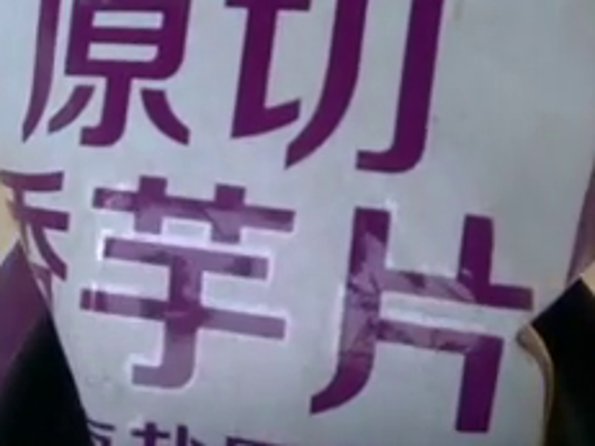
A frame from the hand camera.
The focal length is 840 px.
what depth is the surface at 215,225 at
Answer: Approx. 69 millimetres.
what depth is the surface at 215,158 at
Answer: Approx. 68 millimetres.
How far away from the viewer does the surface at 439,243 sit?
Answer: Approx. 68 millimetres.
